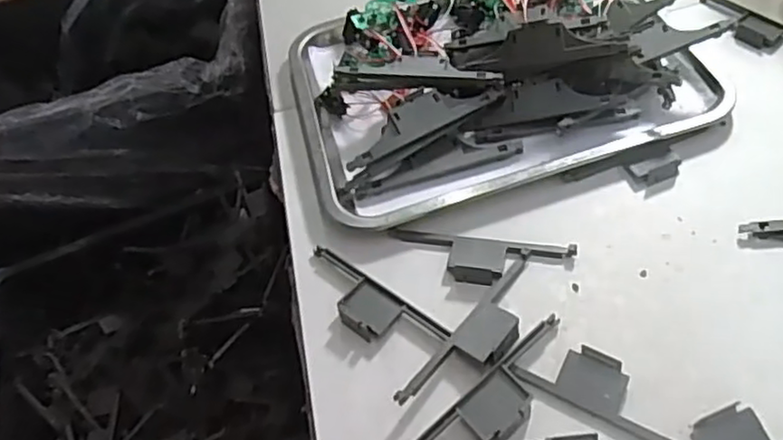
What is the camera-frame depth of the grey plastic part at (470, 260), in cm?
47.7
